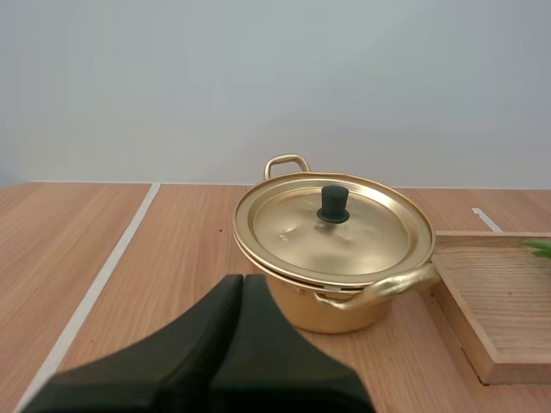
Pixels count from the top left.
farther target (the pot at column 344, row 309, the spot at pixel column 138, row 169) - The spot at pixel column 138, row 169.
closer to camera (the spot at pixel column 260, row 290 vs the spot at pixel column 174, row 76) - The spot at pixel column 260, row 290.
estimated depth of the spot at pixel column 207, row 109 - 0.436 m.
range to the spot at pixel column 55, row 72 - 0.405 m.
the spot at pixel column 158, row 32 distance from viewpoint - 0.386 m.
